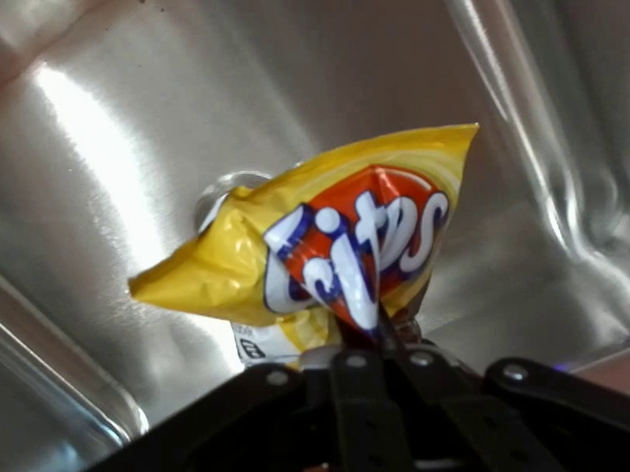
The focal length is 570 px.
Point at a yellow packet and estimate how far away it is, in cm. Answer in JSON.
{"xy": [322, 238], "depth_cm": 14.8}
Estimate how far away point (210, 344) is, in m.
0.410
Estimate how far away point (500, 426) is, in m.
0.096
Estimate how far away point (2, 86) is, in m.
0.325
